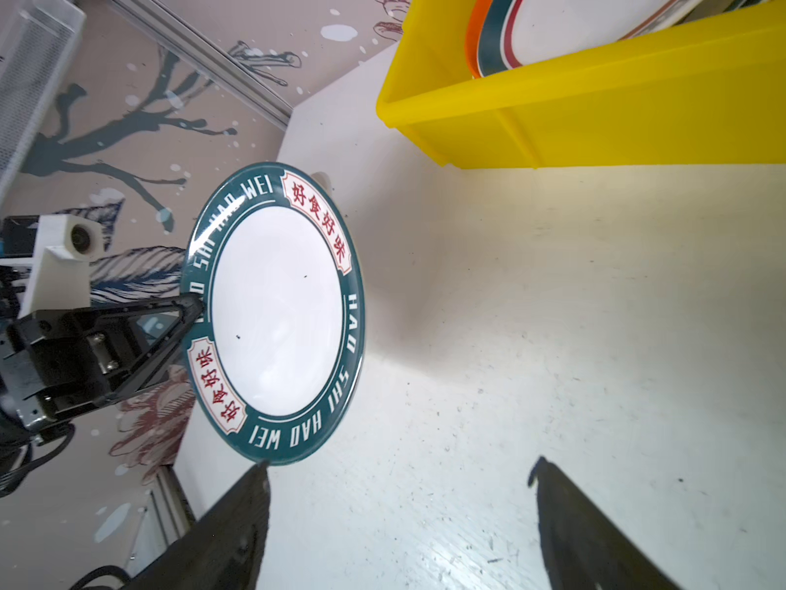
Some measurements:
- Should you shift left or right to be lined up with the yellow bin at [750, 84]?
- The answer is right.
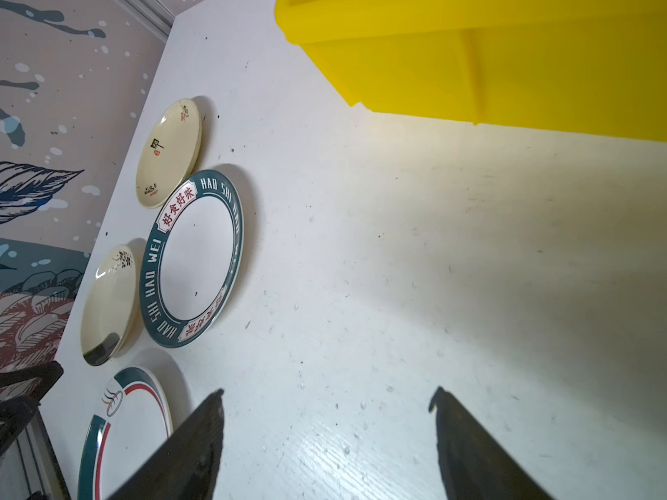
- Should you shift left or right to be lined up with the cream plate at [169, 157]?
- The answer is left.
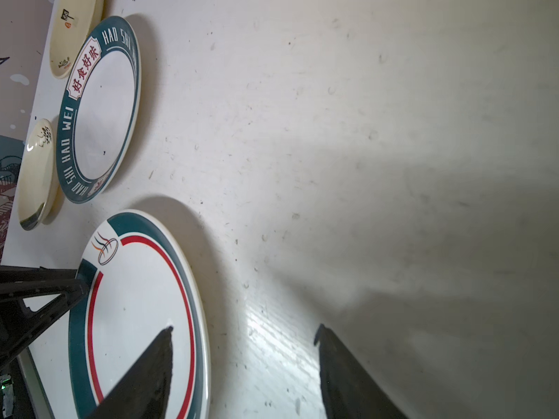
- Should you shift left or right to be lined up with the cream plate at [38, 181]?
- The answer is left.
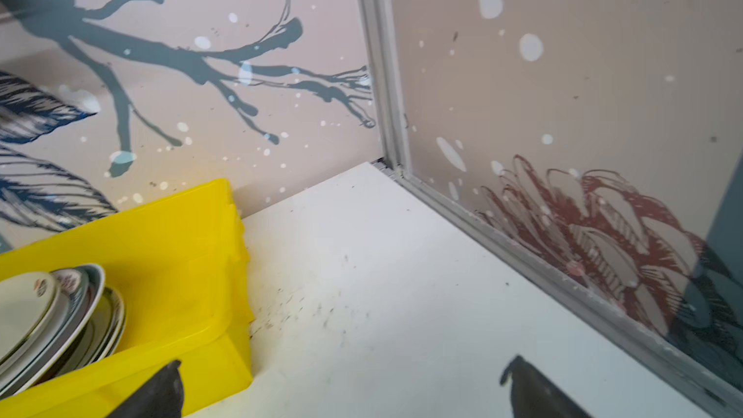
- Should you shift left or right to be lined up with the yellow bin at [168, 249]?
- The answer is left.
